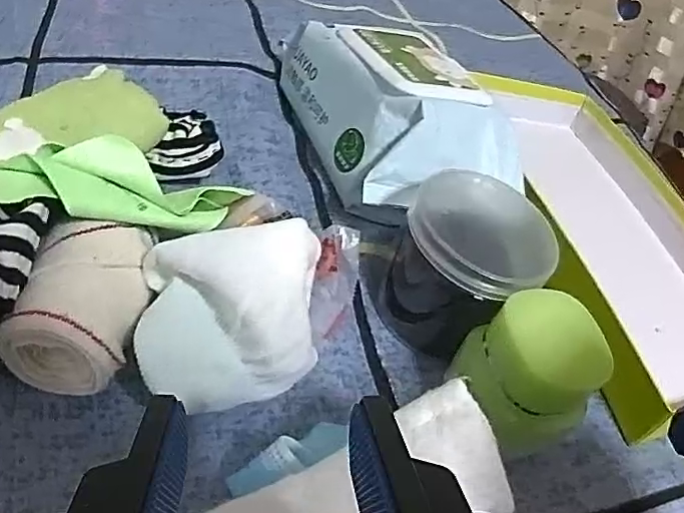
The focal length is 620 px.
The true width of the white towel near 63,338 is 0.04 meters.
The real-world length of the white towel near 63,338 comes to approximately 0.07 meters.
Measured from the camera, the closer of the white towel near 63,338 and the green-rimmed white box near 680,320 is the white towel.
